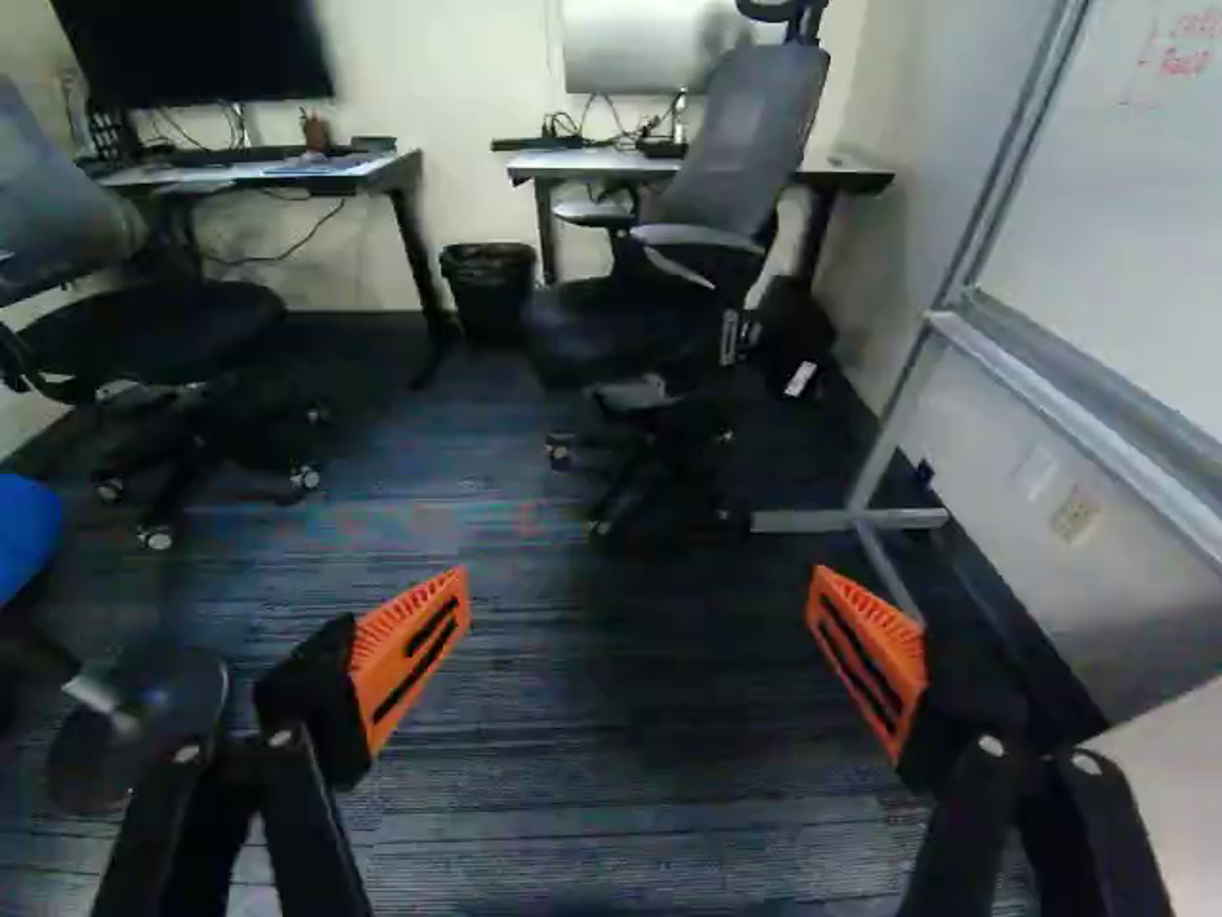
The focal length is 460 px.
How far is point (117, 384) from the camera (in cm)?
101.1
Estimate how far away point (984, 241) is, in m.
0.75
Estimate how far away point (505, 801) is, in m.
0.82
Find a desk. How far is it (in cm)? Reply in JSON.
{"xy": [842, 176], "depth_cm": 142.6}
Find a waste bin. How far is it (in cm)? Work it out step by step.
Location: (489, 293)
Endpoints: (487, 243), (487, 344)
Span in the image = 344 - 243 = 101 px
Actual span ≈ 41.6 cm
Depth = focal length × actual span / span in the image = 460 × 41.6 / 101 = 189.5 cm
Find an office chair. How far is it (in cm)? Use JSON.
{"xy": [734, 144], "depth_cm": 98.1}
